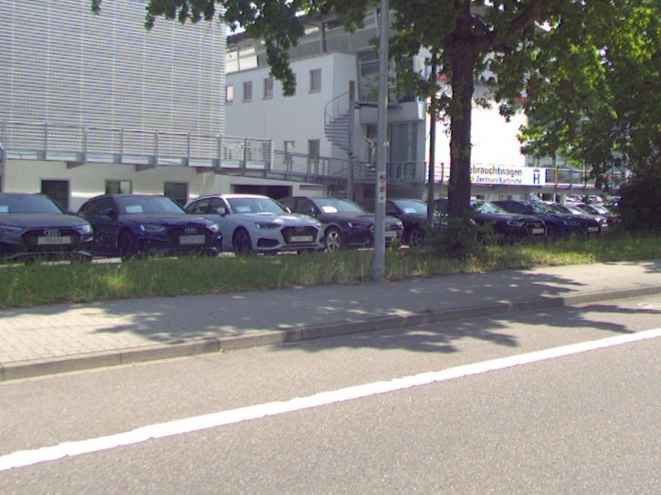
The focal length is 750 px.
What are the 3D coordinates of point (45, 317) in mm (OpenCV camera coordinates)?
(-3019, 710, 8057)

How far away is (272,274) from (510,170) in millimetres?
33111

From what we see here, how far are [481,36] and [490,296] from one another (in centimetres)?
606

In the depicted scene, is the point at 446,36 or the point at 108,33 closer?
the point at 446,36

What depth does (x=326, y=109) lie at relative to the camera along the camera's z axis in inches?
1656

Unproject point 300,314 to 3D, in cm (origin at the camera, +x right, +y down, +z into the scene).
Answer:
(-35, 74, 873)

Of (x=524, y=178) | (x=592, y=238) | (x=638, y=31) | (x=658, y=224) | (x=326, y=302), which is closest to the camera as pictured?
(x=326, y=302)

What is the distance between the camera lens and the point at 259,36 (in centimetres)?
1587

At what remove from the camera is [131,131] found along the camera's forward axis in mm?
29750

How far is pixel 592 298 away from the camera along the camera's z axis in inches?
444

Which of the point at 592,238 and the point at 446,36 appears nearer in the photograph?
the point at 446,36

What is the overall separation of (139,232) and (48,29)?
55.9 ft

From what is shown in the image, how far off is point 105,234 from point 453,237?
6.76 meters

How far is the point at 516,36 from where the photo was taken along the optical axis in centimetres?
1732

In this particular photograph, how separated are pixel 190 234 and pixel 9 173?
16.4 metres

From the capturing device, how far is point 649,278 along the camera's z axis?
1308 centimetres

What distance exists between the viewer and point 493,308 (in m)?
9.96

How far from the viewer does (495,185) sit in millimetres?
43006

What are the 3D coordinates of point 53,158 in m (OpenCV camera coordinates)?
(-9.72, -3.03, 26.35)

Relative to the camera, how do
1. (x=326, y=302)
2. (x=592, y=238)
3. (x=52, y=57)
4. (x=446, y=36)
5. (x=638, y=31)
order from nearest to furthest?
(x=326, y=302), (x=446, y=36), (x=638, y=31), (x=592, y=238), (x=52, y=57)

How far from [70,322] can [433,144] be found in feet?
36.3

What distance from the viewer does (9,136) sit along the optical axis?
26.9 metres
